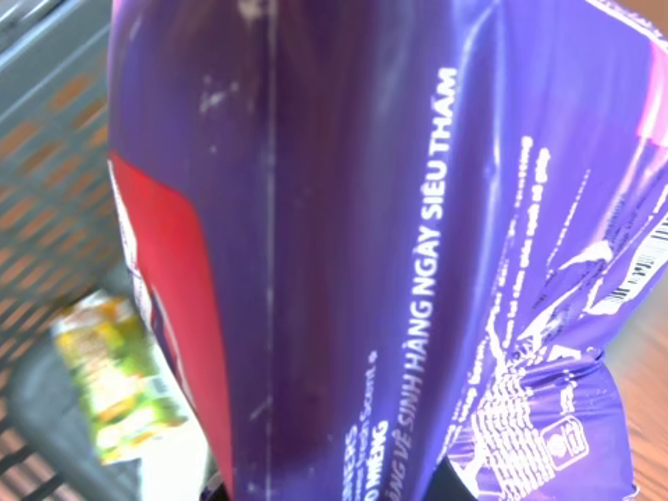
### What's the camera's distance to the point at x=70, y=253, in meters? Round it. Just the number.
0.33

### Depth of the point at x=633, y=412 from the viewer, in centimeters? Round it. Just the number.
47

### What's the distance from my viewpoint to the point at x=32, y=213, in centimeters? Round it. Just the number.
27

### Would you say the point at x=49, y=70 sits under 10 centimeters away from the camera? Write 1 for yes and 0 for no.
0

